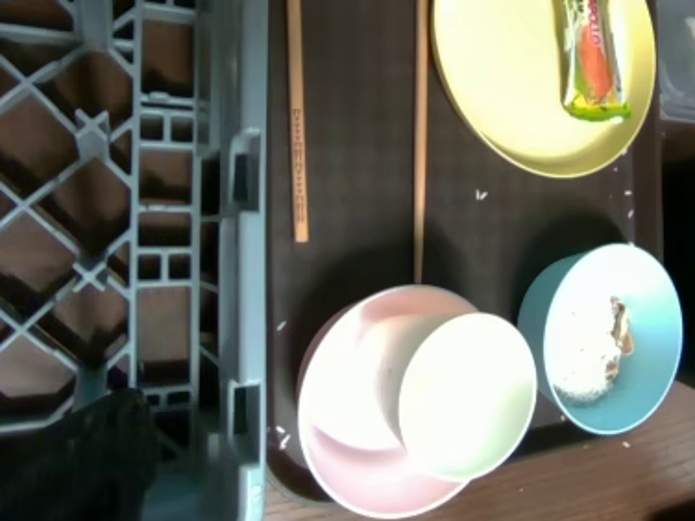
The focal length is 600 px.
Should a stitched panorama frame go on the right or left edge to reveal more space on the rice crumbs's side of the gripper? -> Right
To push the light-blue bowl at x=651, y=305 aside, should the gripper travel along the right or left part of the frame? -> Right
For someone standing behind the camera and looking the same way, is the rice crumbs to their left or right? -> Right
